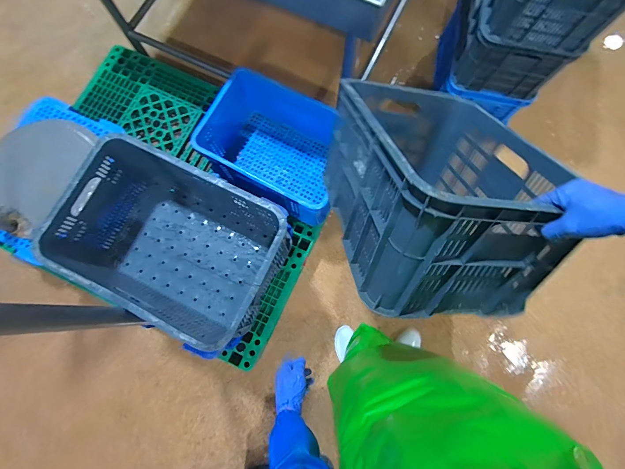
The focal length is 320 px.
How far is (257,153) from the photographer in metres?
1.350

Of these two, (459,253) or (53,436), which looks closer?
(459,253)

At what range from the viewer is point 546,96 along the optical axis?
1.618 m

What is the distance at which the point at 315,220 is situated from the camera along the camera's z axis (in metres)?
1.259

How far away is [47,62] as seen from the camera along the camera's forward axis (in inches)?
62.47

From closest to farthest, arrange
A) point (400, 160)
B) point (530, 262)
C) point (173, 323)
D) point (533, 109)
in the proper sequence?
point (400, 160) < point (530, 262) < point (173, 323) < point (533, 109)

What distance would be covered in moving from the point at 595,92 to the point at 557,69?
2.446 ft

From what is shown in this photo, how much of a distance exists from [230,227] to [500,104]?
4.047 ft

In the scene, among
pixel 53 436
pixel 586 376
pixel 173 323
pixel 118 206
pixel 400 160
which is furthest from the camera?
pixel 586 376

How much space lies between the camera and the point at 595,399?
4.357ft

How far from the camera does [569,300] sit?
140.7 cm

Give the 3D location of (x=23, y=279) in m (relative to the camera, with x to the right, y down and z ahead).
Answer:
(-1.164, 0.180, 1.301)

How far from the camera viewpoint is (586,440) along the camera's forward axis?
130.0 centimetres

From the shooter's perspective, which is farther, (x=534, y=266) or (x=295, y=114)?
(x=295, y=114)

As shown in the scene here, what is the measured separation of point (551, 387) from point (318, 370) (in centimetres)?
98.1

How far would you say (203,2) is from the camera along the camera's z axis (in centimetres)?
163.1

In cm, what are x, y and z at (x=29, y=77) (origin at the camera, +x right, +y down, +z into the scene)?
(-136.9, -75.9, 156.3)

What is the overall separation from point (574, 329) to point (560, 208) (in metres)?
1.307

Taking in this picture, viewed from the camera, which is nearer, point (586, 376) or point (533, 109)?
point (586, 376)

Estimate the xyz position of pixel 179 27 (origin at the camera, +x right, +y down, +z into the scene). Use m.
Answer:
(-0.694, -1.080, 1.685)

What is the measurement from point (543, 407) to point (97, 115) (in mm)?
2239

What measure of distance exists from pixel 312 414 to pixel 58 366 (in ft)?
3.695

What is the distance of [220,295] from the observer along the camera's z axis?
96.8 centimetres
